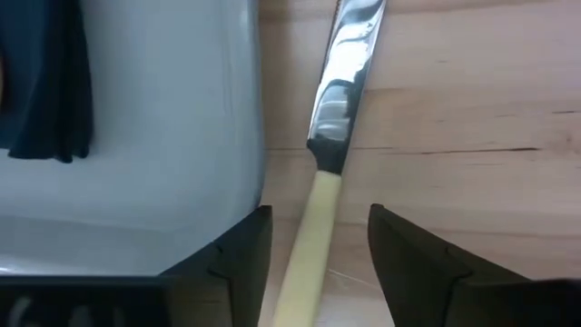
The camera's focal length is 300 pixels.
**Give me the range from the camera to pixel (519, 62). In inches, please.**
4.0in

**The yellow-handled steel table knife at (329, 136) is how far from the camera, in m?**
0.112m

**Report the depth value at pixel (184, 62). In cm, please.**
12.6cm

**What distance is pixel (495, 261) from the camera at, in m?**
0.119m

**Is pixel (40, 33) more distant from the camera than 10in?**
no

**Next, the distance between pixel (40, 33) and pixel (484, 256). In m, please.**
0.202m

